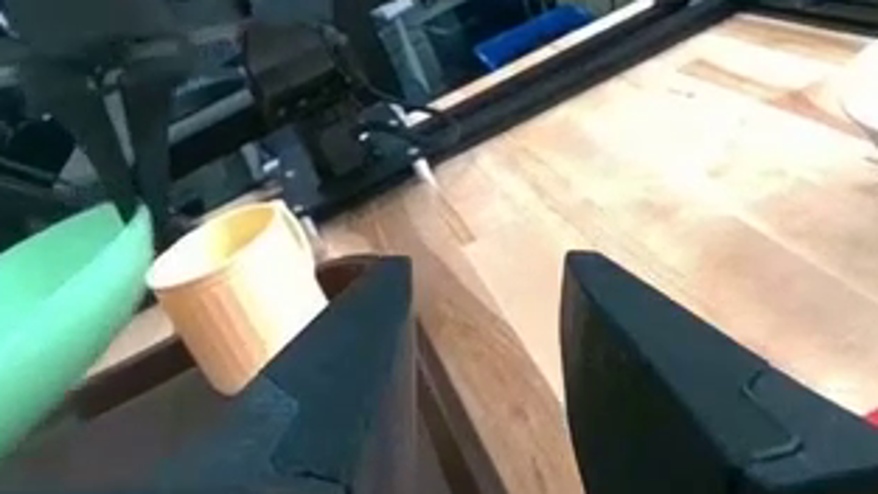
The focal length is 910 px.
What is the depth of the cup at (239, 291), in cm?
53.5
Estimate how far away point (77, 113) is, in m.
0.355
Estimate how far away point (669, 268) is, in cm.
48.4
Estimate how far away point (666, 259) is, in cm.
49.4
